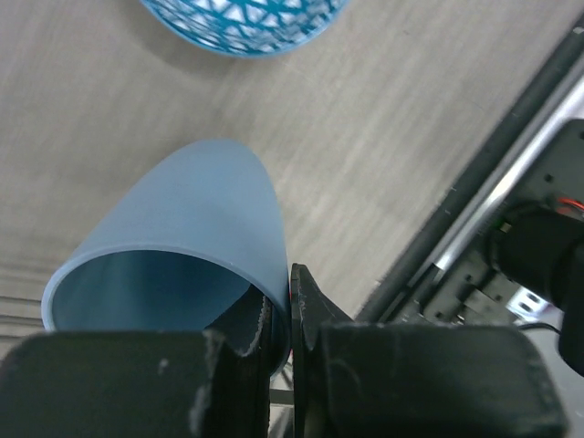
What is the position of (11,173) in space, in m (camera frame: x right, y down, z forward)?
(-0.176, -0.029, 0.221)

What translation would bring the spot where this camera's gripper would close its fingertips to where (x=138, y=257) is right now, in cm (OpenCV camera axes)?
(-6.6, -0.2, 1.1)

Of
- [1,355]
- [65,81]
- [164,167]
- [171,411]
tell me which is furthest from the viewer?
[1,355]

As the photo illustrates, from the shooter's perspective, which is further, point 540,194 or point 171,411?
point 540,194

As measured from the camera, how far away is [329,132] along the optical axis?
0.248 meters

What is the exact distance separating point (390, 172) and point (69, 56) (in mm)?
220

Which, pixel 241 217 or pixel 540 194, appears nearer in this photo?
pixel 241 217

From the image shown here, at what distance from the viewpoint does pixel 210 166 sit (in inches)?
5.90

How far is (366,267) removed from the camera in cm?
29.1

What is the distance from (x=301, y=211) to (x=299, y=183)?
0.021 m

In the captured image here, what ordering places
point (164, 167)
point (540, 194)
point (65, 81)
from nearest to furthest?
point (164, 167)
point (65, 81)
point (540, 194)

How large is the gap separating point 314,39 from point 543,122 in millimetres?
188

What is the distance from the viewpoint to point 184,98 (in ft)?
0.738

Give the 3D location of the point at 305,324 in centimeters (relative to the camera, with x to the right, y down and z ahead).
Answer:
(0.3, 2.3, 8.0)

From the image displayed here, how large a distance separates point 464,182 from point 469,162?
0.60 inches

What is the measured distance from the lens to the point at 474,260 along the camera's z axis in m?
0.298

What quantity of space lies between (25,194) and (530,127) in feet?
1.190

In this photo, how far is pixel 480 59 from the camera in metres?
0.250

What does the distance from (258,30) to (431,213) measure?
7.32 inches

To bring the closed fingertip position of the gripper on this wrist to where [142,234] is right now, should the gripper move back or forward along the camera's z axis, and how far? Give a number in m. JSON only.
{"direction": "back", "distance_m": 0.053}

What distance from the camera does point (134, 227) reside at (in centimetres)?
9.9

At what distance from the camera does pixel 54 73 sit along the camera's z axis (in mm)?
208

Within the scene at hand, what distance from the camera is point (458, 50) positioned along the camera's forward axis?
24.6cm

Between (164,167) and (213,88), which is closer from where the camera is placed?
(164,167)

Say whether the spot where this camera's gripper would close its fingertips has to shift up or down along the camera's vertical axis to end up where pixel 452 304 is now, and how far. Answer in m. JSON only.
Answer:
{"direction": "down", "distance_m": 0.054}

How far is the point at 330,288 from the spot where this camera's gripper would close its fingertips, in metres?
0.150

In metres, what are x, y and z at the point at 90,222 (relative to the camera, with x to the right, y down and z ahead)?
(-0.136, 0.001, 0.240)
